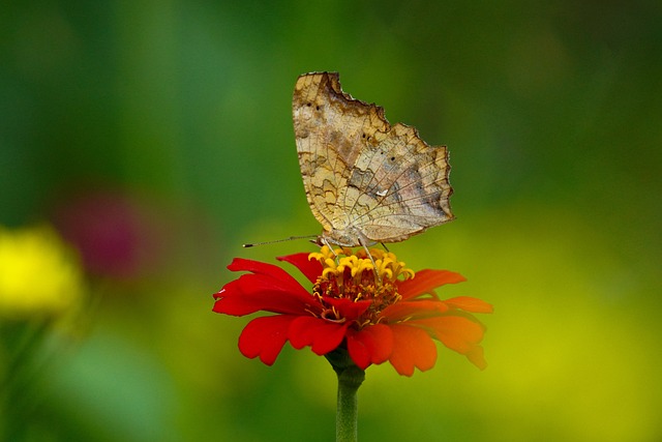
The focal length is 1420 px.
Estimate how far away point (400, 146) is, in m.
0.25
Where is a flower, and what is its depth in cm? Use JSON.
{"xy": [354, 310], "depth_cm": 22.4}
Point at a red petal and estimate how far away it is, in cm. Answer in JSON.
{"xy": [263, 297], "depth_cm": 23.0}
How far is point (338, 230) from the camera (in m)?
0.26
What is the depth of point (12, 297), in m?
0.29
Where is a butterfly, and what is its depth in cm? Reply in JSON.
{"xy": [364, 168], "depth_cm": 25.3}
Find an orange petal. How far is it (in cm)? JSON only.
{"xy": [427, 282], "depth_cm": 24.2}
